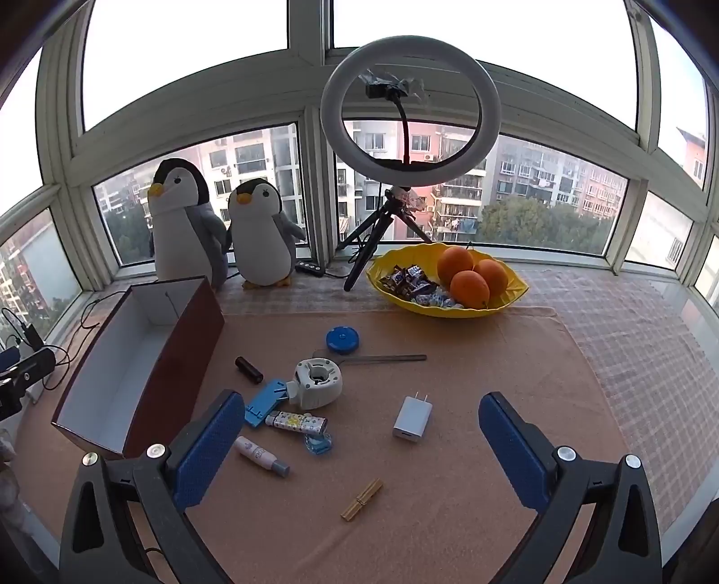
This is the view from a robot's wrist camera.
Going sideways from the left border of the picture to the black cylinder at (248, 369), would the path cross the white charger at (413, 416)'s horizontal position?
No.
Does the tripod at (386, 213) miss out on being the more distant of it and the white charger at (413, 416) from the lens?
No.
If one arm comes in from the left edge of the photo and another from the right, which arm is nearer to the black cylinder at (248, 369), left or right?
Left.
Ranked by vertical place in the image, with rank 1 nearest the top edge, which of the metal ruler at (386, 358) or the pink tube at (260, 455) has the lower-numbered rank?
The metal ruler.
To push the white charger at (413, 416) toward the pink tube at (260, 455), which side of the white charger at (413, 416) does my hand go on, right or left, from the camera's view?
Right.
